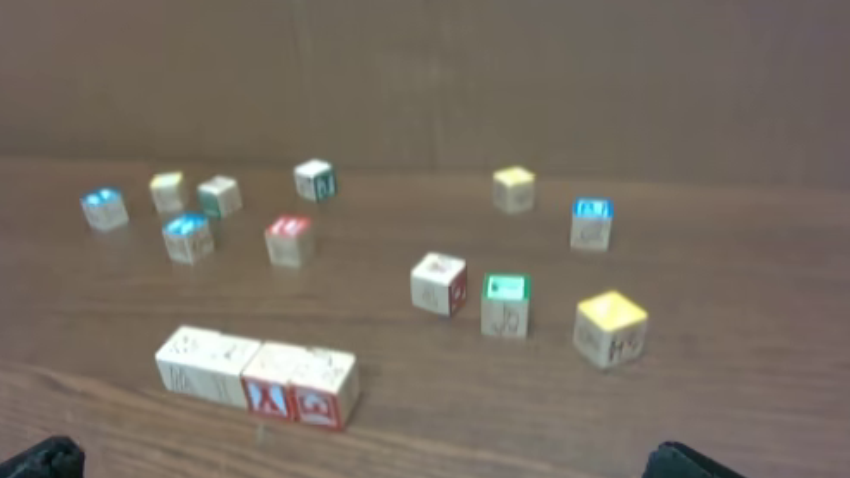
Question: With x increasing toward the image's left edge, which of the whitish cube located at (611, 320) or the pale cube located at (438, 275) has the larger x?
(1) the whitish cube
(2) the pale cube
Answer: (2)

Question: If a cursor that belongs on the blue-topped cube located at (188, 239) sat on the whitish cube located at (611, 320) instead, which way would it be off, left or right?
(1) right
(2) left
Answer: (1)

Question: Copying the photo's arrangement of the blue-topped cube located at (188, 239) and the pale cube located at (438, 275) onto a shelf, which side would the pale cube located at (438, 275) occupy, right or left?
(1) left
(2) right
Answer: (2)

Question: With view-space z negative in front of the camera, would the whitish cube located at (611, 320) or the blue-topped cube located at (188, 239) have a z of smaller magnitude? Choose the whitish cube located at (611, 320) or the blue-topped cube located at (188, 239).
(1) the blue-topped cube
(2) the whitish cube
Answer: (2)

